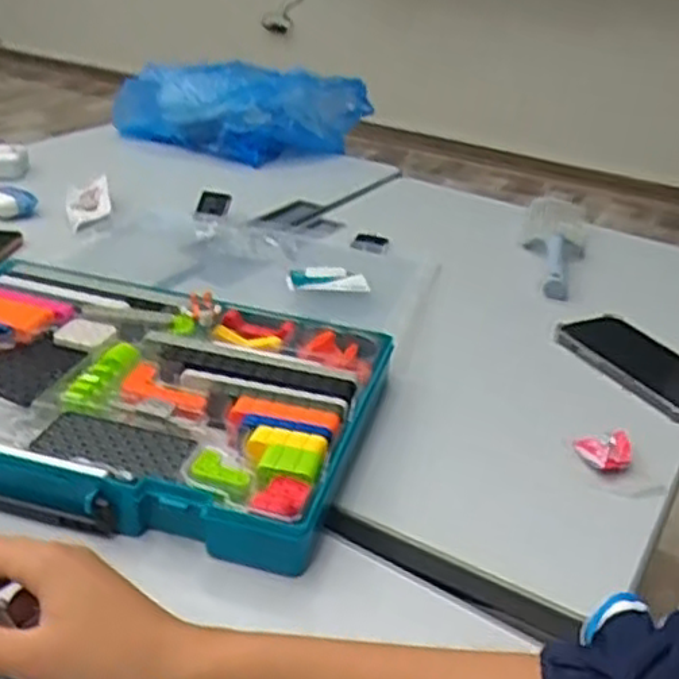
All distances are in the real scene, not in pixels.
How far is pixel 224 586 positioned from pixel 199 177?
2.434 feet

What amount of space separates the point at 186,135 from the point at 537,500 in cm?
69.9

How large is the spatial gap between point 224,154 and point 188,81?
122 mm

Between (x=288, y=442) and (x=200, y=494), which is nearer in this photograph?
(x=200, y=494)

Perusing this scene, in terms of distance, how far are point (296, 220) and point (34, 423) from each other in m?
0.489

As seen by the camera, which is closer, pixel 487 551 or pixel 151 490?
pixel 151 490

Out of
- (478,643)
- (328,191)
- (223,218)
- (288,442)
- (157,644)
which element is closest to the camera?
(157,644)

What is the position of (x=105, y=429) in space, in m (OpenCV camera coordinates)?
(-0.154, 0.060, 0.558)

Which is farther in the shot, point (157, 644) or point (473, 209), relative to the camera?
point (473, 209)

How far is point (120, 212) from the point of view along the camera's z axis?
3.115 ft

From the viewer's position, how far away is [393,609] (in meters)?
0.500

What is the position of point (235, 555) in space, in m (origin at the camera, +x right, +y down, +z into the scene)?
(-0.062, 0.129, 0.505)

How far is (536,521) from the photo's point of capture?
1032mm

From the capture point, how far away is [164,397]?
1.927 ft

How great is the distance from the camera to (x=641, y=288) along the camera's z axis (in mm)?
1056

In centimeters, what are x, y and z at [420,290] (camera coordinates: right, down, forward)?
(8.4, -5.0, 88.3)

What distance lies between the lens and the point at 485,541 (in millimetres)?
1028

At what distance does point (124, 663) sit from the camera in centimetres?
38.7

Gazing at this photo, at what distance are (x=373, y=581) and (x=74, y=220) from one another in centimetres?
59.7

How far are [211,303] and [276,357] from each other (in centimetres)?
7.9

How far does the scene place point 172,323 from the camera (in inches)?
26.61

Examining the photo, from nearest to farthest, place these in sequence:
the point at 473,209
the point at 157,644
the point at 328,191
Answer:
the point at 157,644, the point at 473,209, the point at 328,191

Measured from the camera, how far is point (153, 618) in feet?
1.311
